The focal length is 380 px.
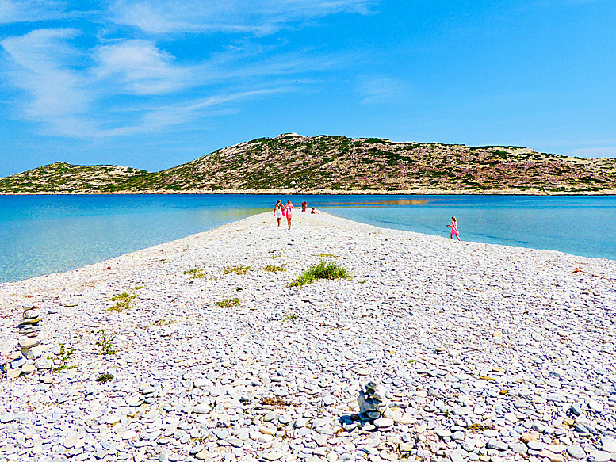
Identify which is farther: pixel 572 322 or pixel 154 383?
pixel 572 322

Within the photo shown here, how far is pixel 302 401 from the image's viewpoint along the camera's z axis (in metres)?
7.48

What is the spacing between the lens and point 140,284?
16.1 m

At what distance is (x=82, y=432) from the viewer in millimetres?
6723

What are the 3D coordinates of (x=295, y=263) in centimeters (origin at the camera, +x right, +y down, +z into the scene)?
(-62, 160, 1884)

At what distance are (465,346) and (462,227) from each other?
37633mm

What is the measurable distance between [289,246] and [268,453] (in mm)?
17368

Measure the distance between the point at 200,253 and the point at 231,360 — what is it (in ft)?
47.0

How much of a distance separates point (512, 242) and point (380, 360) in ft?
91.2

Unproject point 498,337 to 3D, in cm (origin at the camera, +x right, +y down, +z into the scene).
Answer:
(498, 281, 999)

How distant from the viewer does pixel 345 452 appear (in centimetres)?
606

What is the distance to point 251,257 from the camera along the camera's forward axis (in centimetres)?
2035

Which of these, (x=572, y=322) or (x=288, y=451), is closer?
(x=288, y=451)

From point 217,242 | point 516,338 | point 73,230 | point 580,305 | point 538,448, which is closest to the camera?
point 538,448

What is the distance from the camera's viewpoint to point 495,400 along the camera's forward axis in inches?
284

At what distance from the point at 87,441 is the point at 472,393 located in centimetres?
697

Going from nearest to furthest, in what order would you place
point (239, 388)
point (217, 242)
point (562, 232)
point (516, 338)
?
point (239, 388)
point (516, 338)
point (217, 242)
point (562, 232)

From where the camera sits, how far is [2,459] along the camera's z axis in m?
6.15

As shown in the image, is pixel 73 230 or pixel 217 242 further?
pixel 73 230

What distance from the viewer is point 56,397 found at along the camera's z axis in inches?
310

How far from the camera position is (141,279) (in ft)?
56.0

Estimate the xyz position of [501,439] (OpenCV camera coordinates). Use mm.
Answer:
(3119, 3365, 6159)

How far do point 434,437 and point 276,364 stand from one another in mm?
3875
